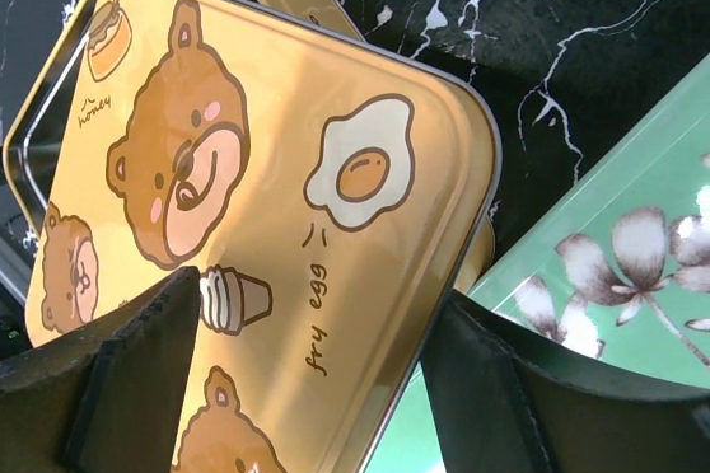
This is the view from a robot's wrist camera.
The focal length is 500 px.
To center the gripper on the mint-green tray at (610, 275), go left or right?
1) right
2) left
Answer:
1)
